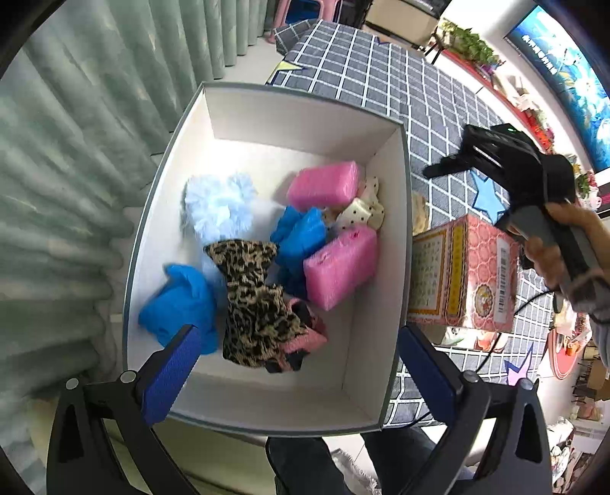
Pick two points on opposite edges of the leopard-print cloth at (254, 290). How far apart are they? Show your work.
True size ≈ 9.7 cm
Endpoints: (246, 240), (267, 360)
Size in pixels = √((267 − 246)² + (360 − 240)²) = 122 px
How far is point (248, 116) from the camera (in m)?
0.21
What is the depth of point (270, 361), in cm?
19.5
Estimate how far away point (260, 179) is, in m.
0.26
